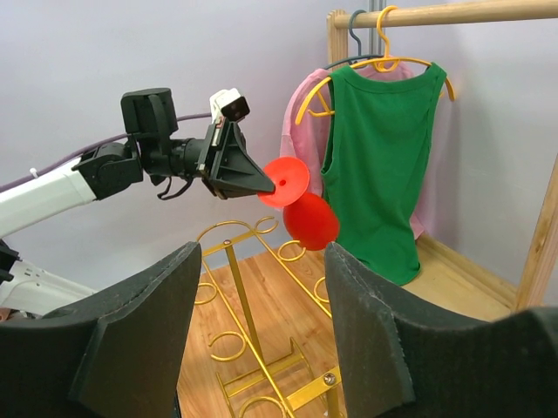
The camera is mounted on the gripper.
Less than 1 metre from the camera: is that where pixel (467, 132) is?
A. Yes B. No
A.
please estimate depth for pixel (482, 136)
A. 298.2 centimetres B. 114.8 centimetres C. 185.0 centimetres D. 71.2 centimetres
D.
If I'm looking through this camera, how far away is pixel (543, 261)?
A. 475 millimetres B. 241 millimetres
A.
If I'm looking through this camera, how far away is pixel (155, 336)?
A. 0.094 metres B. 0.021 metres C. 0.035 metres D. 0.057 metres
A.
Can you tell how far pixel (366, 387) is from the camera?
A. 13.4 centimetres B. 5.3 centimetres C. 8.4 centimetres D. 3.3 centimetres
C.
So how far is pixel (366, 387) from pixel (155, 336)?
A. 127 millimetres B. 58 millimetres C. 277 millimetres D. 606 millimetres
B.
